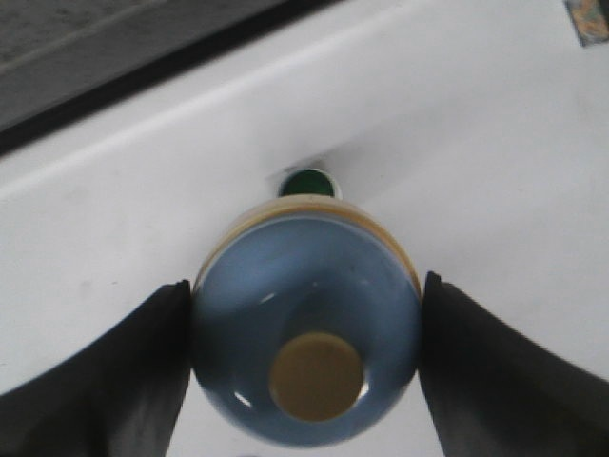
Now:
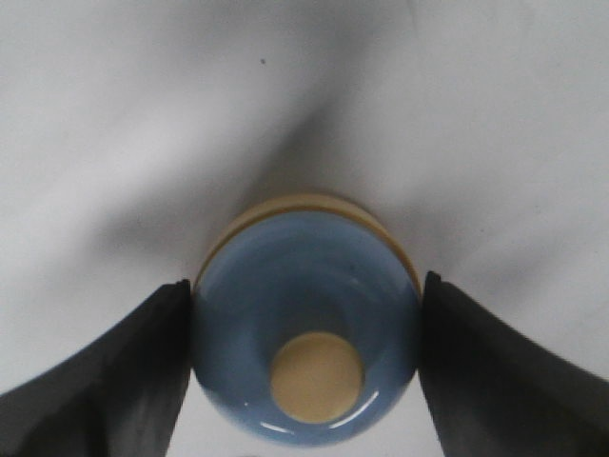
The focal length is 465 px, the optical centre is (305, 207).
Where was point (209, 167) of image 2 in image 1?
[480, 229]
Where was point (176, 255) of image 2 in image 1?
[452, 269]
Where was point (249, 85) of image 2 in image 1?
[507, 196]
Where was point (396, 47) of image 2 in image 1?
[578, 195]
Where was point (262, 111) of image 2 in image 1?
[510, 210]
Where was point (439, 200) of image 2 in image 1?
[588, 275]
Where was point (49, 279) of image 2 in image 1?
hidden
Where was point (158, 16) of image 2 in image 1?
[475, 159]
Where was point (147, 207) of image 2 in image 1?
[446, 241]
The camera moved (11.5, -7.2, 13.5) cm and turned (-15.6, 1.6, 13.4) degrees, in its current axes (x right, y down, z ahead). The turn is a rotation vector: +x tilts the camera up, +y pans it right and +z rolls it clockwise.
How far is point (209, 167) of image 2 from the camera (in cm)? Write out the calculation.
Same point in image 1: (480, 229)
Lens distortion: small
Without the rotation = (480, 229) rotated by (15.6, -1.6, -13.4) degrees = (457, 61)
Shift in x = 457 - 209 = 248 px
Pixels from centre = 457 - 305 = 152 px
Depth = (focal length × move right - pixels from centre × move ahead) / shift = (465 × 11.5 - 152 × 13.5) / 248 = (5347.5 - 2052) / 248 = 3295.5 / 248 = 13.3 cm
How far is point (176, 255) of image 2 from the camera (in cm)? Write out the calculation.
Same point in image 1: (452, 269)
Lens distortion: small
Without the rotation = (452, 269) rotated by (15.6, -1.6, -13.4) degrees = (435, 108)
Shift in x = 435 - 176 = 259 px
Pixels from centre = 435 - 305 = 130 px
Depth = (focal length × move right - pixels from centre × move ahead) / shift = (465 × 11.5 - 130 × 13.5) / 259 = (5347.5 - 1755) / 259 = 3592.5 / 259 = 13.9 cm
